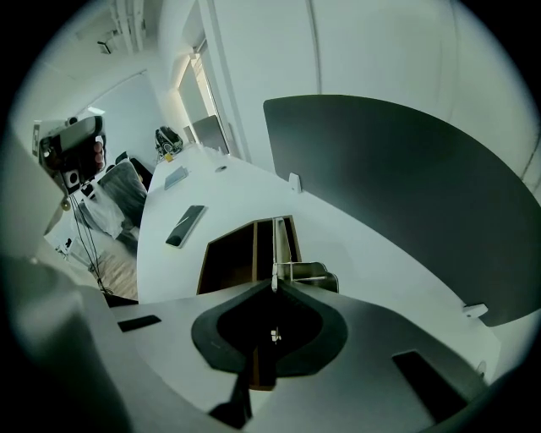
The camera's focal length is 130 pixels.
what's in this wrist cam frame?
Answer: A fisheye view over a gripper at a long white table with a dark box, a phone-like slab and a curved dark divider panel, plus someone's hand on a device at the left.
From the camera's point of view, is the point at [200, 281] more than 30 centimeters away? Reply YES or NO.
Answer: NO
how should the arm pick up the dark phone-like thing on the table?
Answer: Grip it gently by its long side edges, keeping pressure off the flat face.
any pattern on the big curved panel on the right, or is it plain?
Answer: It looks plain dark grey, with no obvious pattern.
